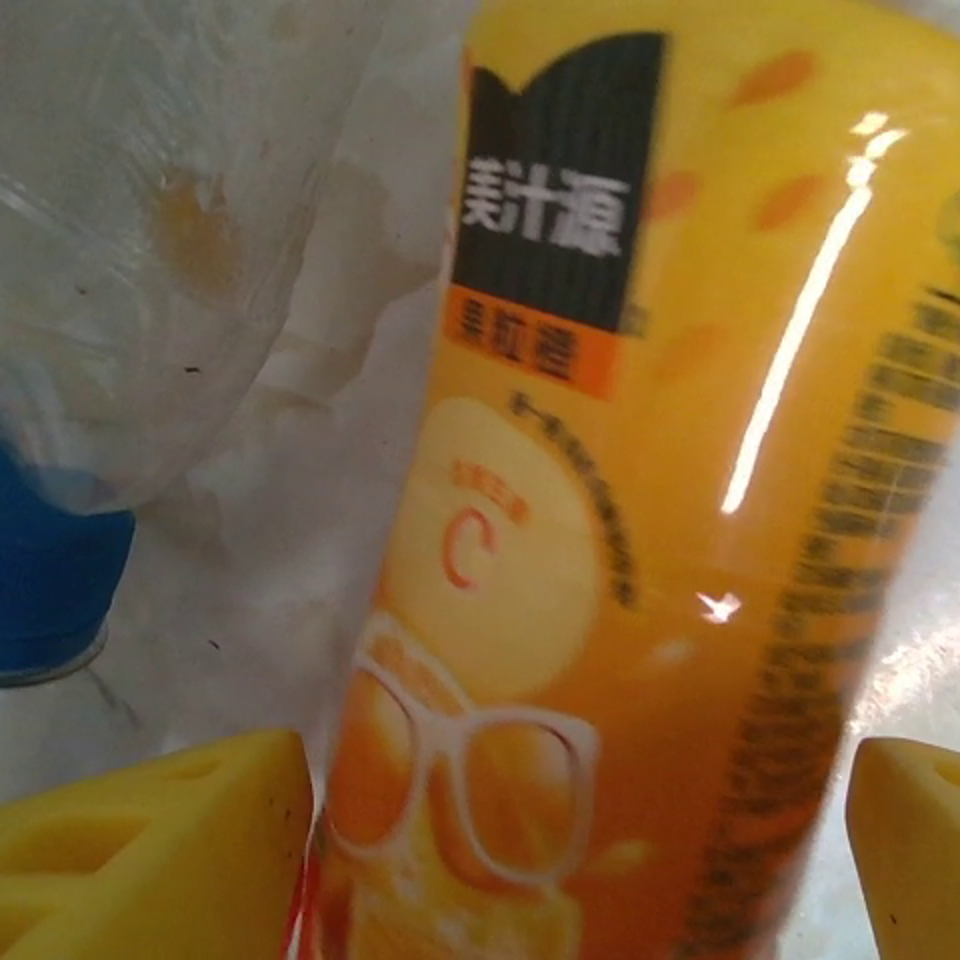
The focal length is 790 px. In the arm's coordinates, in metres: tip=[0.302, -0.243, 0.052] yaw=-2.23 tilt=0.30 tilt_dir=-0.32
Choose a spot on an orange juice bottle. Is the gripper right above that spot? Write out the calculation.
Orange juice bottle: pixel (757, 229)
Going straight down, the gripper lands at: (579, 773)
Error right in the image: about 0.015 m
Error up in the image: about 0.059 m
Image right, in the arm's axes = (cos(yaw), sin(yaw)) = (cos(-2.23), sin(-2.23)) = (-0.612, -0.790)
Image up, in the arm's axes = (-sin(yaw), cos(yaw)) = (0.790, -0.612)
Move = error right * image right + error up * image up = 0.015 * (-0.612, -0.790) + 0.059 * (0.790, -0.612) = (0.037, -0.048) m
Target = tip + move = (0.302, -0.243) + (0.037, -0.048) = (0.339, -0.291) m
Distance to move = sqrt(0.037^2 + (-0.048)^2) = 0.061 m
Lined up (within 0.02 m)? 0.061 >= 0.02, so no
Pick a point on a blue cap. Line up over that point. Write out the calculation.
Blue cap: pixel (33, 569)
Going straight down, the gripper lands at: (579, 773)
Error right in the image: about -0.072 m
Error up in the image: about 0.021 m
Image right, in the arm's axes = (cos(yaw), sin(yaw)) = (cos(-2.23), sin(-2.23)) = (-0.612, -0.790)
Image up, in the arm's axes = (-sin(yaw), cos(yaw)) = (0.790, -0.612)
Move = error right * image right + error up * image up = -0.072 * (-0.612, -0.790) + 0.021 * (0.790, -0.612) = (0.061, 0.044) m
Target = tip + move = (0.302, -0.243) + (0.061, 0.044) = (0.363, -0.199) m
Distance to move = sqrt(0.061^2 + 0.044^2) = 0.075 m
Already lined up (within 0.02 m)? 0.075 >= 0.02, so no
